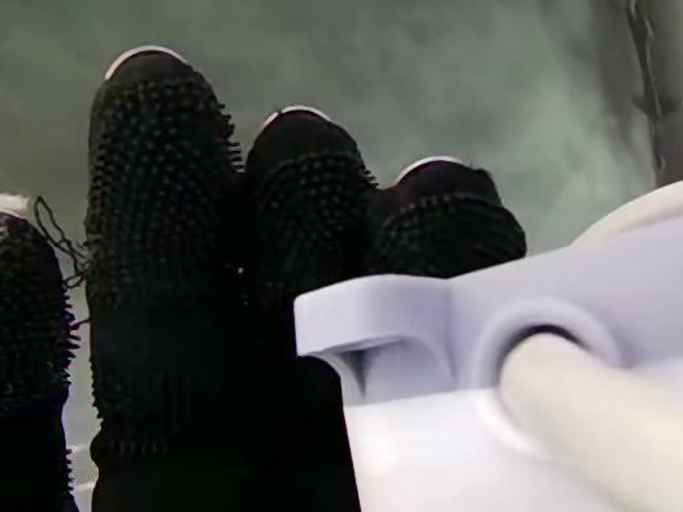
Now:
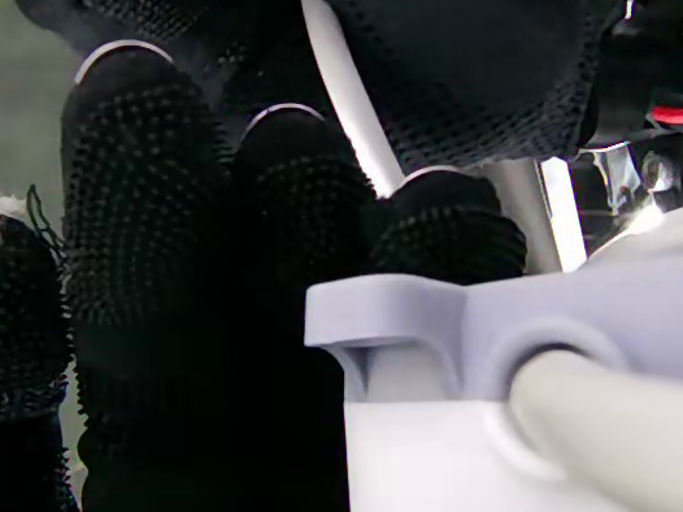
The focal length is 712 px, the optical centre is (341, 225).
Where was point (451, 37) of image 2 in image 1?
out of view
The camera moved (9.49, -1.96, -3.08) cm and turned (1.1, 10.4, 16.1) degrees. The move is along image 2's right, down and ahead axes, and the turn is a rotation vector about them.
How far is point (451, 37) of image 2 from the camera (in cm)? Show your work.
Same point in image 1: out of view, so can't triangulate
Estimated depth ≈ 14.4 cm
